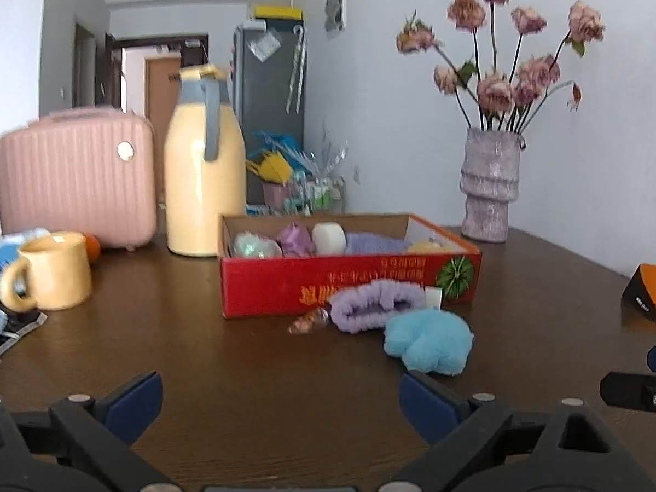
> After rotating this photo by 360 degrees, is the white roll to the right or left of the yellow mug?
right
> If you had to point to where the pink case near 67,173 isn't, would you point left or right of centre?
right
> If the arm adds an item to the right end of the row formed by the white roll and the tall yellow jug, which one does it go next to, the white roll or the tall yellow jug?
the white roll
